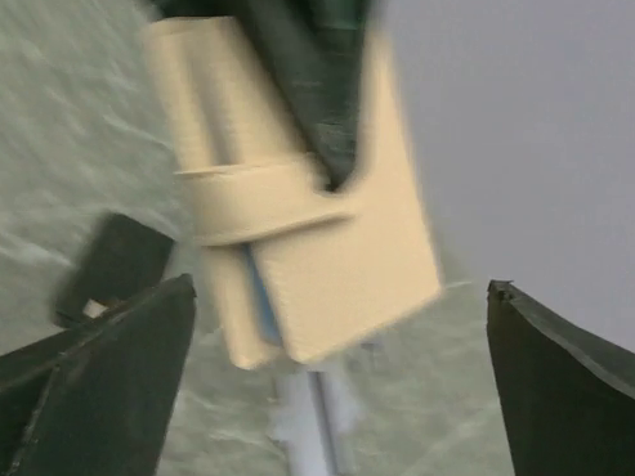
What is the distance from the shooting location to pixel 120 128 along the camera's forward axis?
451 mm

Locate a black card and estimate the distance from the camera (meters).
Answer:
(110,270), 0.397 meters

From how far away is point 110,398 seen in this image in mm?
103

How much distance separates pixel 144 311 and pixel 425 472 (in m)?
0.47

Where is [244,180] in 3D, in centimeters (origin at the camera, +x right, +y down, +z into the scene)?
(-2.0, -1.6, 15.3)

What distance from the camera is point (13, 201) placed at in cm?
37.5

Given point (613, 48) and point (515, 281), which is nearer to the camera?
point (613, 48)

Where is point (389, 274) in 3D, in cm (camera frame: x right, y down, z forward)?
(2.4, 1.2, 18.5)

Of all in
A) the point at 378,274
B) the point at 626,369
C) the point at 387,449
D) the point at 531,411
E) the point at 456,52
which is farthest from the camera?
the point at 456,52

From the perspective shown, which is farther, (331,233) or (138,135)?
(138,135)

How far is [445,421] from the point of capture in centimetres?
57.2

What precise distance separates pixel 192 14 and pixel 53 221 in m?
0.27

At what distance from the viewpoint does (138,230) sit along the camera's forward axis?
16.68 inches

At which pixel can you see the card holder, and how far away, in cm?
(330, 238), 17.0 cm

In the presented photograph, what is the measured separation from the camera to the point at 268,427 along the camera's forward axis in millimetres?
435

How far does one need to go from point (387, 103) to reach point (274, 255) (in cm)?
6.4

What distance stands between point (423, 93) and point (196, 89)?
550mm

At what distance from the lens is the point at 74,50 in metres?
0.45

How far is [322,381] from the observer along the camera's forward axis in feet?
1.59
